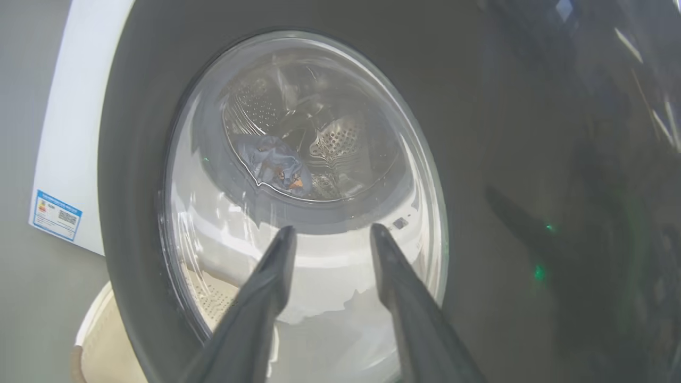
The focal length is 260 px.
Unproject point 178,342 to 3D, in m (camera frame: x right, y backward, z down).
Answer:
(-0.166, -0.261, 0.162)

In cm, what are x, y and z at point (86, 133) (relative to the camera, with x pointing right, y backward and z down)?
(-30.3, -29.9, -6.3)

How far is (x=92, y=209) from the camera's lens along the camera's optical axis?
0.375 m

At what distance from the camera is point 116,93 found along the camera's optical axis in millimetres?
236

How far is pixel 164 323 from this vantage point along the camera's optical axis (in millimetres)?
264

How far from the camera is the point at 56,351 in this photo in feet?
1.195

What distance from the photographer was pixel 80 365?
0.956 ft

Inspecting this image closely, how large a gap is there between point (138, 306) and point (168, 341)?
49 millimetres

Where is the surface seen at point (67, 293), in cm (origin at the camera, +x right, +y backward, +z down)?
(-46.0, -41.4, 18.2)

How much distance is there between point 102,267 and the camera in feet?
1.535

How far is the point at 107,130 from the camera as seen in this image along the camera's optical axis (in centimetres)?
24.9

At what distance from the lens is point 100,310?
0.338m

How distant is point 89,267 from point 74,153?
0.265 m

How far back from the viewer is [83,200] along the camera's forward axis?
36.1cm
